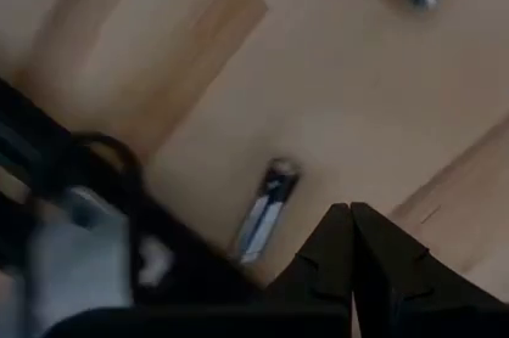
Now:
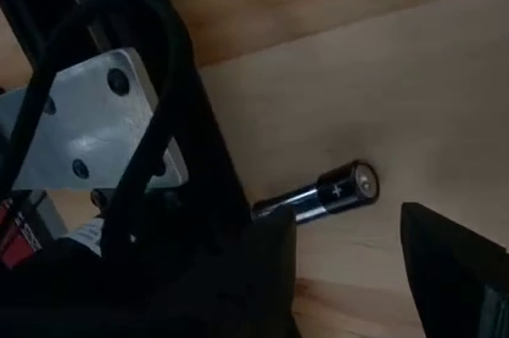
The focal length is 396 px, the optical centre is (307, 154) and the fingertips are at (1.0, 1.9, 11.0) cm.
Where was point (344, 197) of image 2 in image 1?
[282, 183]
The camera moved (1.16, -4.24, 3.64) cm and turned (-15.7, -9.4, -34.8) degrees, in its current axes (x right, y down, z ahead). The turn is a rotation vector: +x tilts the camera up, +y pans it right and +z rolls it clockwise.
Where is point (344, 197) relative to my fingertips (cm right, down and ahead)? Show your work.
Same point in image 1: (282, 183)
Lens distortion: small
Without the rotation = (282, 183) rotated by (15.7, 9.4, 34.8) degrees = (364, 79)
Disparity in y = 79 − 197 = -118 px
Pixels from centre = 79 − 154 = -75 px
Depth = (focal length × move down − pixels from centre × move ahead) / disparity = (396 × (-4.24) − (-75) × 3.64) / (-118) = (-1679.04 − (-273)) / (-118) = -1406.04 / (-118) = 11.9 cm
Right of the camera = (x − centre x) × depth / focal length = (344 − 307) × 11.9 / 396 = 1.1 cm
Down from the camera = (y − centre y) × depth / focal length = (197 − 154) × 11.9 / 396 = 1.3 cm
From the fingertips = (right, down, depth) − fingertips = (1.1, 1.3, 11.9) − (1.0, 1.9, 11.0) = (0.1, -0.6, 0.9) cm
Is that point where the fingertips would close? maybe
